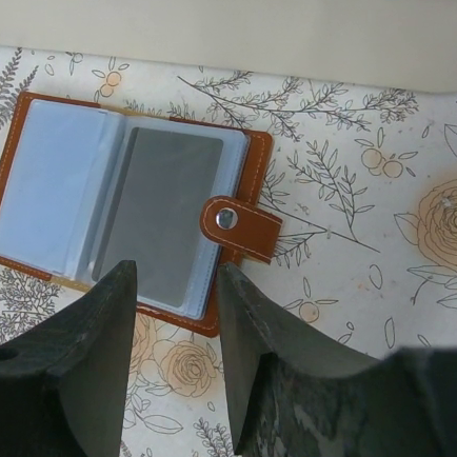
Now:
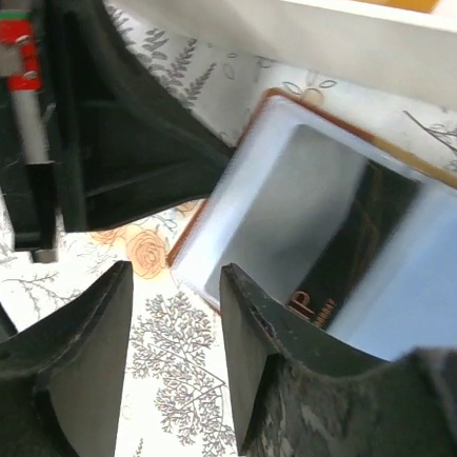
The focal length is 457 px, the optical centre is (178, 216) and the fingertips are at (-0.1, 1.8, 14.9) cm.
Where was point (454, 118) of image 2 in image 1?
[208, 74]
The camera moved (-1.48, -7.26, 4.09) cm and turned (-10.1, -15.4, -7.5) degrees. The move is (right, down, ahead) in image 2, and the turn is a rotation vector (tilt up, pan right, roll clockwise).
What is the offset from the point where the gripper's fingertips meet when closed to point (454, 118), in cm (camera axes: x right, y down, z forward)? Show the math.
Match in image 1: (208, 74)
Lens distortion: small
Corrected for the turn = (208, 74) rotated by (10.1, 15.4, 7.5) degrees = (372, -19)
Parallax in y = -19 - 118 = -137 px
Pixels from centre = -19 - 216 = -235 px
Depth = (focal length × move down - pixels from centre × move ahead) / parallax = (457 × (-7.26) - (-235) × 4.09) / (-137) = (-3317.82 - (-961.15)) / (-137) = -2356.67 / (-137) = 17.2 cm
Right of the camera ≈ 10.5 cm
Down from the camera ≈ -3.8 cm
From the fingertips = (right, down, depth) - fingertips = (10.5, -3.8, 17.2) - (-0.1, 1.8, 14.9) = (10.6, -5.6, 2.3) cm
Between the fingers? no
